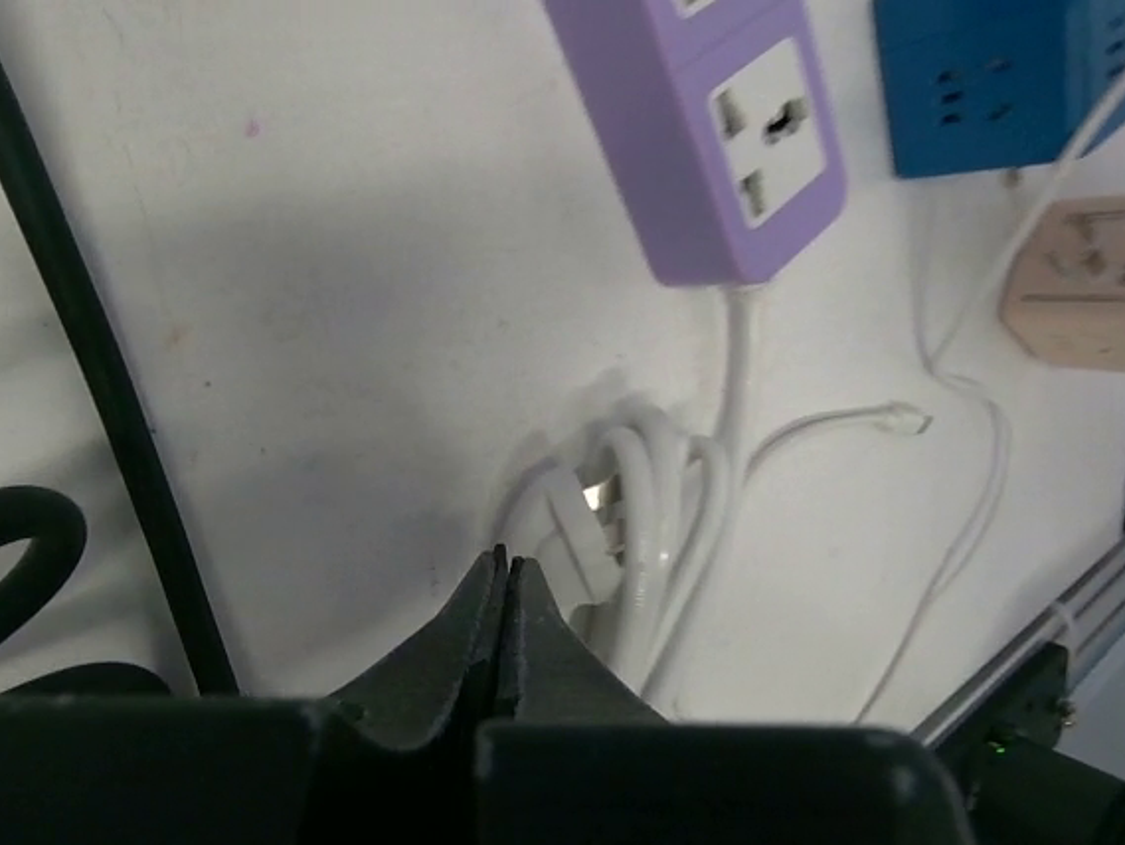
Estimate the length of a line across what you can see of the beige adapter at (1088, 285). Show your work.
Actual span ≈ 7.2 cm
Endpoints: (1088, 198), (1088, 369)
Span in the image = 369 - 198 = 171 px
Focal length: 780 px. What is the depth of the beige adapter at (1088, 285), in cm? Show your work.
Depth = focal length × actual span / span in the image = 780 × 7.2 / 171 = 32.8 cm
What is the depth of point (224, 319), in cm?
14.9
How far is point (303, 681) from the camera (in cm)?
17.3
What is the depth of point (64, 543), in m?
0.106
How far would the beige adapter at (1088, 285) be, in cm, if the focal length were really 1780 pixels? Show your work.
Depth = focal length × actual span / span in the image = 1780 × 7.2 / 171 = 74.9 cm
